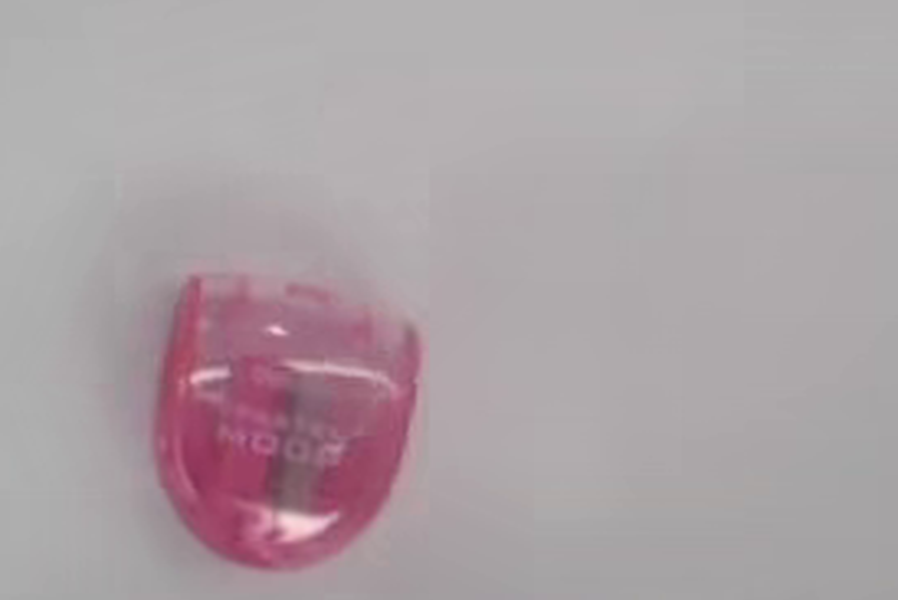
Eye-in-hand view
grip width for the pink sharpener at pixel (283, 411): 0.036 meters
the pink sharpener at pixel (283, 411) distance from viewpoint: 0.225 meters
